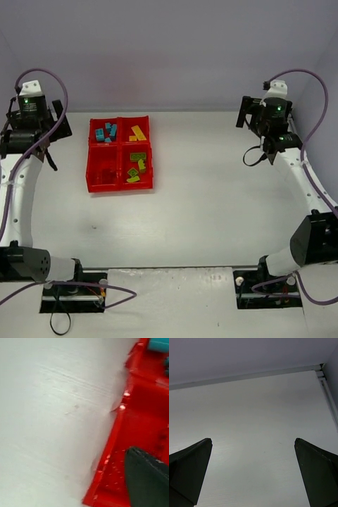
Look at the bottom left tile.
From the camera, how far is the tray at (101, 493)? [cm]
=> 41.8 cm
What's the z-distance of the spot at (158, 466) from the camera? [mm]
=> 115 mm
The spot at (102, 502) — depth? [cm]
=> 40.6 cm
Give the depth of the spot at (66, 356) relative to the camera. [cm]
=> 47.0 cm
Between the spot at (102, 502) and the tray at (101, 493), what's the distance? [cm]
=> 1.5 cm
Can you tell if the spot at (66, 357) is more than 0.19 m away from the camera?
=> Yes
